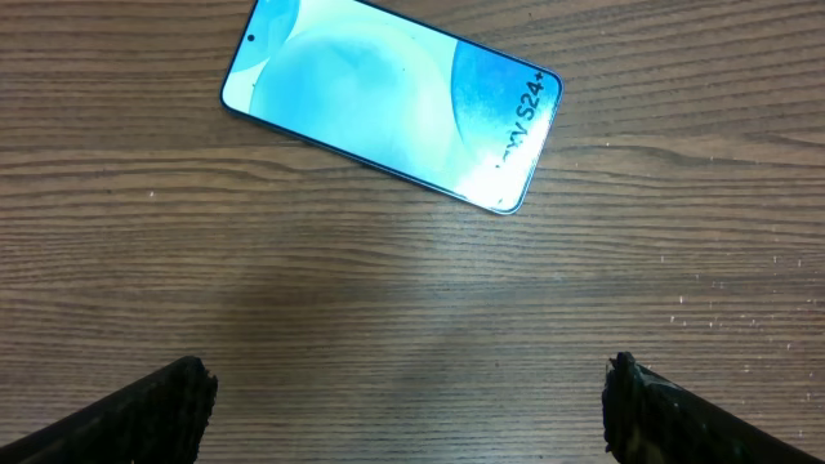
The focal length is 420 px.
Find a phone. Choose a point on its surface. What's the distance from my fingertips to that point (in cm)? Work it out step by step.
Where the fingertips would meet: pixel (409, 380), depth ~ 9.5 cm
Phone: pixel (396, 94), depth ~ 20.4 cm
Ahead = object depth - fingertip depth = 20.4 - 9.5 = 10.9 cm
Right of the fingertips ~ -0.8 cm
Down from the fingertips ~ -10.1 cm
Distance = sqrt(ahead**2 + right**2 + down**2) = sqrt(10.9**2 + (-0.8)**2 + (-10.1)**2) = 14.9 cm
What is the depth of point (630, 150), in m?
0.21
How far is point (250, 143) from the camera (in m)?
0.21
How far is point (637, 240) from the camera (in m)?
0.21
